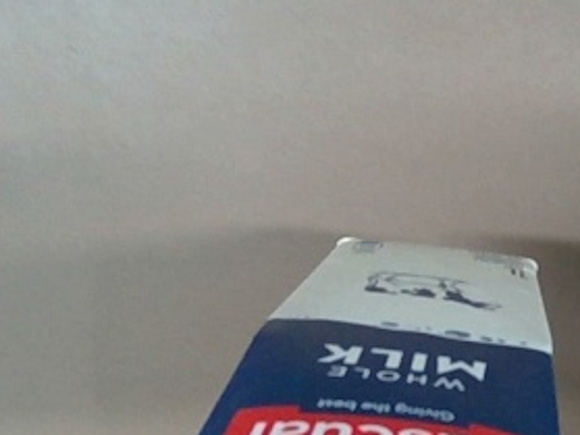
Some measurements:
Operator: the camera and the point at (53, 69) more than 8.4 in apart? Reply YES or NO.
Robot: YES
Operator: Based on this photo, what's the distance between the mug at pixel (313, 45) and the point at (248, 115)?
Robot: not in frame
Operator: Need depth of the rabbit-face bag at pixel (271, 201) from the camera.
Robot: not in the image
